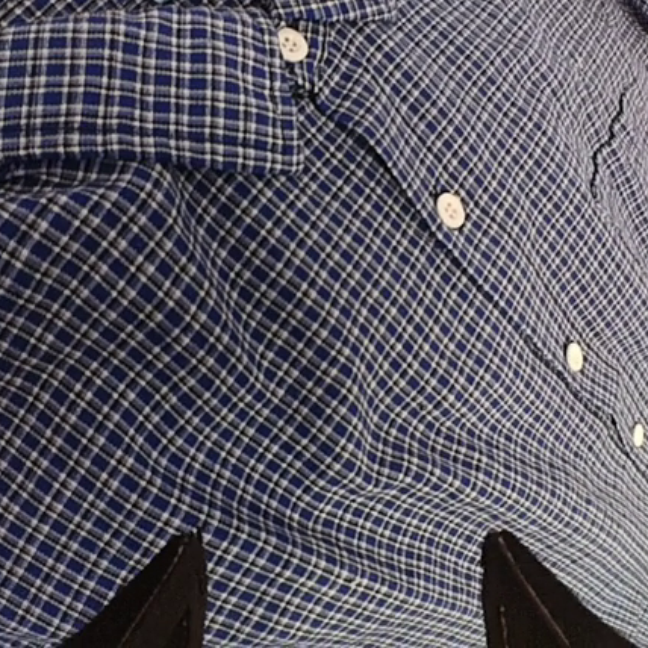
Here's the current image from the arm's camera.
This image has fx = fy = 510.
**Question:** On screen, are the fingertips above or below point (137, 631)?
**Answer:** above

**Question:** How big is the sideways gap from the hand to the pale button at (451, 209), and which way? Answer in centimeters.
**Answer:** right: 4.2 cm

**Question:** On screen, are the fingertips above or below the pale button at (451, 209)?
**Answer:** below

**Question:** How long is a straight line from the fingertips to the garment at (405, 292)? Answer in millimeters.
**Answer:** 102 mm

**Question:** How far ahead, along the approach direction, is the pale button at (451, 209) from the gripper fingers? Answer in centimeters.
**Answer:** 12.3 cm

